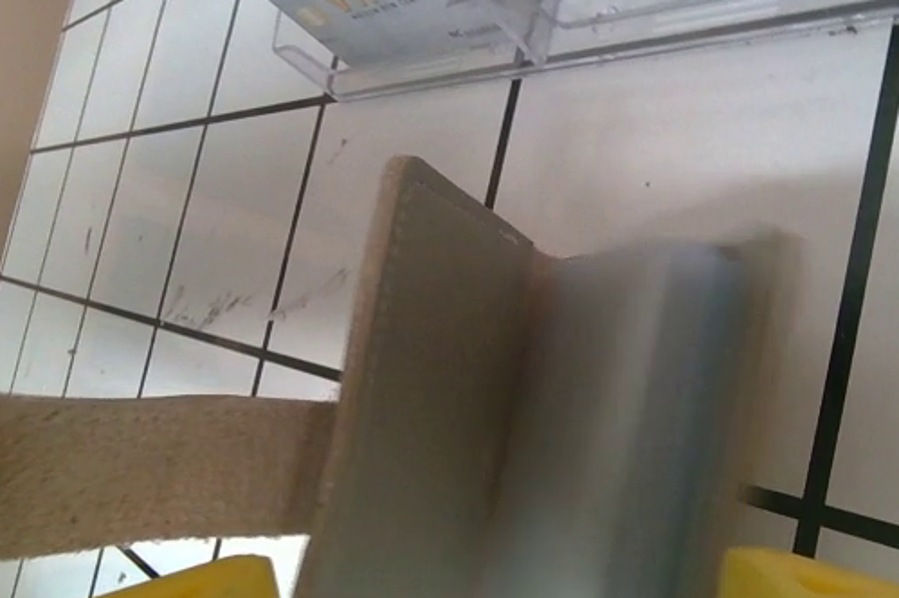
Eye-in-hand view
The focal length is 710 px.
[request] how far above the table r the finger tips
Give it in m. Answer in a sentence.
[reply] The fingertips are 0.066 m off the table.
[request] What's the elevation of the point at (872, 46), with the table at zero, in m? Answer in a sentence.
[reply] Relative to the table, the height of the point at (872, 46) is 0.000 m.
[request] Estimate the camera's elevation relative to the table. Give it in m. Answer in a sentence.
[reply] The camera is 0.141 m above the table.
